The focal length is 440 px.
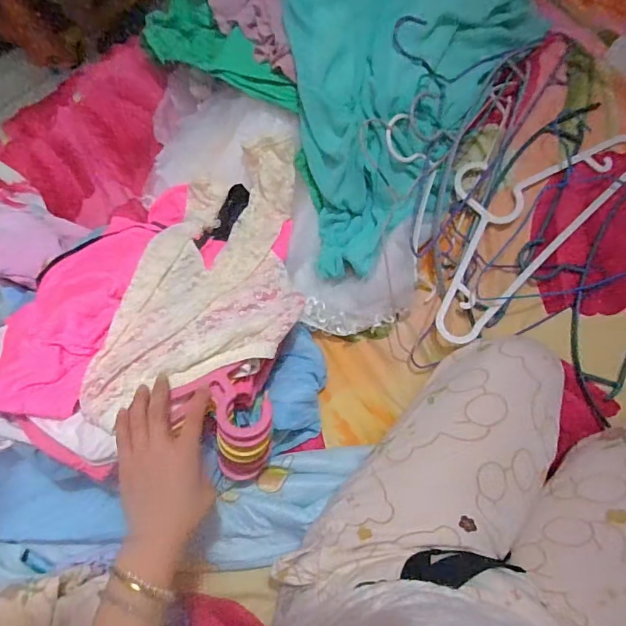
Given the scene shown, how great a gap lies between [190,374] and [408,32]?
1.619 ft

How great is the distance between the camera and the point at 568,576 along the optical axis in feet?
1.445

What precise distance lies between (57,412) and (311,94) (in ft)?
1.590

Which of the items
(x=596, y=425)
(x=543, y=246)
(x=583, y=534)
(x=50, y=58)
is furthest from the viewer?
(x=50, y=58)

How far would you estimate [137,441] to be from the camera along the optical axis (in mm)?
414

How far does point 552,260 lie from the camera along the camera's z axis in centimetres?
61.8

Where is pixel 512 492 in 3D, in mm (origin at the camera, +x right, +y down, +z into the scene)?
(219, 198, 468)

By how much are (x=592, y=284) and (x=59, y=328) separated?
67.2cm

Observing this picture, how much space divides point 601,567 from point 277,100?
2.219 feet

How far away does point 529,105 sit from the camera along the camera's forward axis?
663mm

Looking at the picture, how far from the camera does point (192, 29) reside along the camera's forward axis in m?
0.731

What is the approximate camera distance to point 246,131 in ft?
2.140

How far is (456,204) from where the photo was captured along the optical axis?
0.630 meters

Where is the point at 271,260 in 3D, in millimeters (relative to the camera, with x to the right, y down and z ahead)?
(-53, -64, 585)

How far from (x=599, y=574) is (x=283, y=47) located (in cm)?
71.3

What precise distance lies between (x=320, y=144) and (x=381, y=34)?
0.488 ft

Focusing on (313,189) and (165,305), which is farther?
(313,189)

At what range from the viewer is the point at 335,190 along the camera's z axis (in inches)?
23.98

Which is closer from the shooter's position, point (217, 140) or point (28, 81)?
point (217, 140)

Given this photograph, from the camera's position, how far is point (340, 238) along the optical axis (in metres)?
0.625

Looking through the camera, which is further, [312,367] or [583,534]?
[312,367]

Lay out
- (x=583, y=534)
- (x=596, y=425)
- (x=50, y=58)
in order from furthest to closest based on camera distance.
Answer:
(x=50, y=58), (x=596, y=425), (x=583, y=534)

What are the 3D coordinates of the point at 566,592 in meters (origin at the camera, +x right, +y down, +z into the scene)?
(0.265, 0.293, 0.435)
